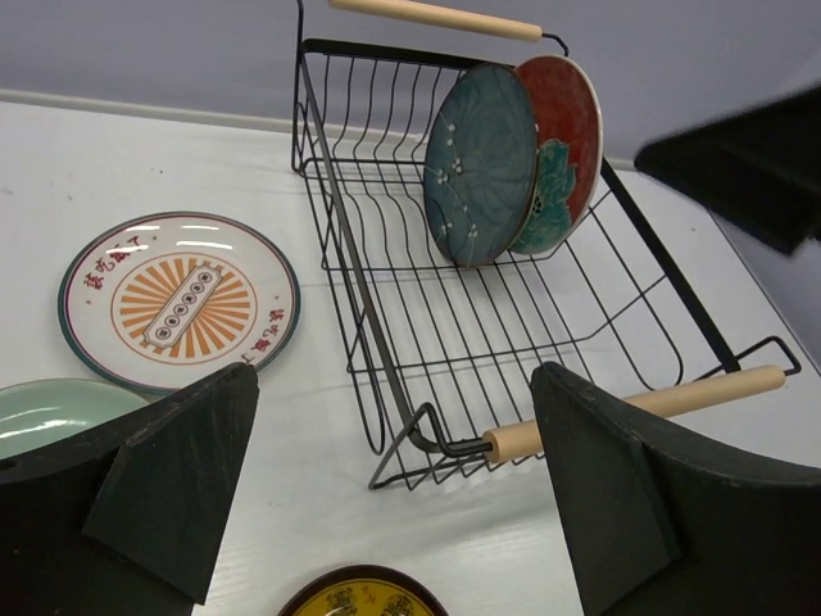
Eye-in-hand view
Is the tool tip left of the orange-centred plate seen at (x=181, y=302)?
No.
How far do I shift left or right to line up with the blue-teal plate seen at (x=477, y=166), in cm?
Right 7.4 cm.
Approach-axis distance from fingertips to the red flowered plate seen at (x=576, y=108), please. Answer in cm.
38.4 cm.
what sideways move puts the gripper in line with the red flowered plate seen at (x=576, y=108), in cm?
Right 16.6 cm.
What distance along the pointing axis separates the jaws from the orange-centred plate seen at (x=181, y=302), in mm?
217 mm.
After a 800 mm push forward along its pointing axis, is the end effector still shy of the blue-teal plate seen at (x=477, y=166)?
No.
